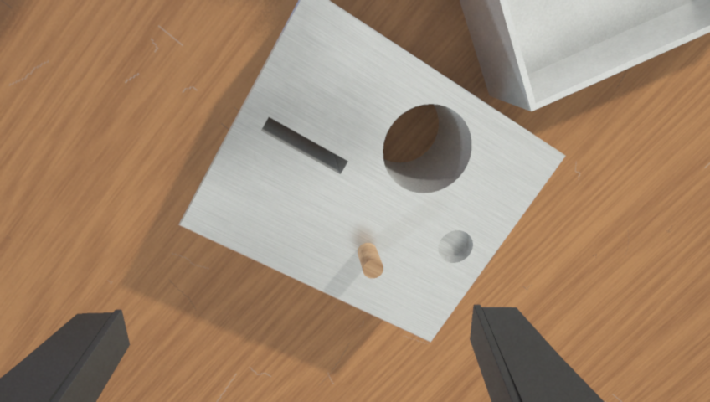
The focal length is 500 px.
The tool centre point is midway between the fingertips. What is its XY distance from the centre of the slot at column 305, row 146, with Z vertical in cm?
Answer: 2.0
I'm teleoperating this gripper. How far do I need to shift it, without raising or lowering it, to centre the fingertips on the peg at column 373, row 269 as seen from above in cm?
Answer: 3.1
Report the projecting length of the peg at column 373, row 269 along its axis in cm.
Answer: 1.3
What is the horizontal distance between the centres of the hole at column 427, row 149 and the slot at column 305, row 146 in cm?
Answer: 4.0
